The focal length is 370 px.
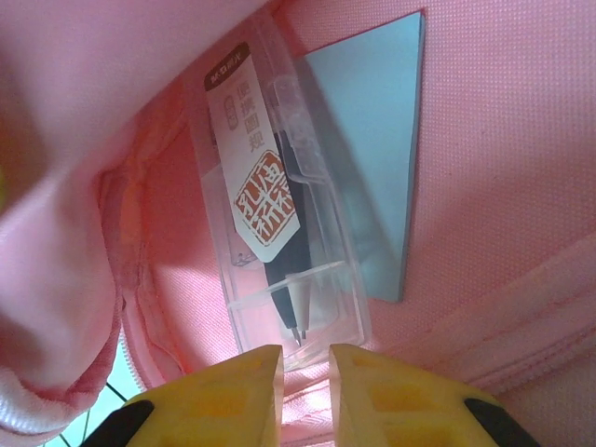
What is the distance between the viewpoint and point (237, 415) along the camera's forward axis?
2.38 inches

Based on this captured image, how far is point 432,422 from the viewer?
5.7 centimetres

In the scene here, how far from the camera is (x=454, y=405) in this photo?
6.0 cm

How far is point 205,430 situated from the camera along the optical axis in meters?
0.06

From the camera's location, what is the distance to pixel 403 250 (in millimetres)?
97

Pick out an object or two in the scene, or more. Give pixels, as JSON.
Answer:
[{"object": "blue-grey panel", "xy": [377, 158]}, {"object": "transparent box", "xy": [279, 214]}]

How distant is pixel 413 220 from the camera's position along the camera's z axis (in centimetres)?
9.6

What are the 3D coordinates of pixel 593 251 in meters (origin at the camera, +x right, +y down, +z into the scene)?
(0.056, 0.005, 0.069)

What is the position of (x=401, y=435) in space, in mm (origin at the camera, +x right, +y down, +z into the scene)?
(16, 32, 57)

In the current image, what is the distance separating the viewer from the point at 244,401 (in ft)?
0.21

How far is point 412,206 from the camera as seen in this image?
3.81 inches
